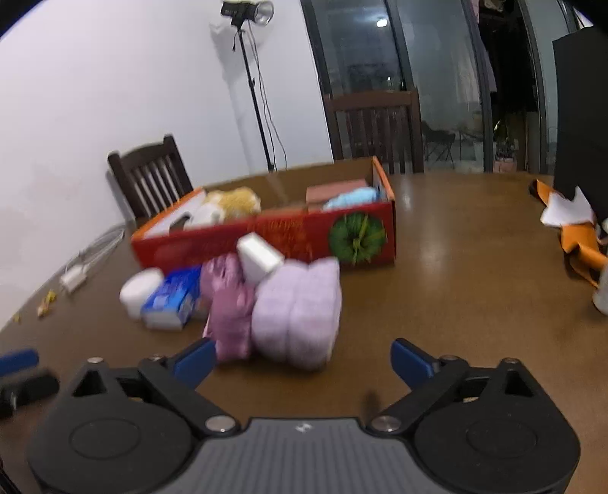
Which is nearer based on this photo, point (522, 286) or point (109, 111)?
point (522, 286)

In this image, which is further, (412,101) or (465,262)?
(412,101)

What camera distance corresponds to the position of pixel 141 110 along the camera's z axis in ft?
2.819

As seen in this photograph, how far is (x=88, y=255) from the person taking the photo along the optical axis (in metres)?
0.580

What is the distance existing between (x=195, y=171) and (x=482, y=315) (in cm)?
141.2

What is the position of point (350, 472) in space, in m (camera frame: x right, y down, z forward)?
(0.008, 0.037, 0.043)

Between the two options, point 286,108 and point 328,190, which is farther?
point 286,108

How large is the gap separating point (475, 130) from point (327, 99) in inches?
51.69

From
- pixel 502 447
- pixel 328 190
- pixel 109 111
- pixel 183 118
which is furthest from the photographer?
pixel 183 118

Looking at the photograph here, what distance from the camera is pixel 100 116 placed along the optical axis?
0.661 m

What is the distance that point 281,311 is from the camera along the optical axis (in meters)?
0.186

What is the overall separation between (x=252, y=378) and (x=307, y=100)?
1.874m

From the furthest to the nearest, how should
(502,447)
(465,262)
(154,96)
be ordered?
(154,96)
(465,262)
(502,447)

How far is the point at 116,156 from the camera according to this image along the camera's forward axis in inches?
27.47

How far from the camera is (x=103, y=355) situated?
0.246 meters

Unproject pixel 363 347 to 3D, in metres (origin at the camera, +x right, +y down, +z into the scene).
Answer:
(0.043, 0.055, 0.203)

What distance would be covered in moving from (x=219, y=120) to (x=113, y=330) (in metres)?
1.627

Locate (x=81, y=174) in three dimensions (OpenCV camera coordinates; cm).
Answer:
(-69.9, -31.0, 62.8)

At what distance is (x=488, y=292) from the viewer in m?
0.219

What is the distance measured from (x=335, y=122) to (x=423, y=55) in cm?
111.1

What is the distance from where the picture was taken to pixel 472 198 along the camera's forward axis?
40.0 cm

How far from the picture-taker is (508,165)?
2.394m

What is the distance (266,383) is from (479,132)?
7.271 feet
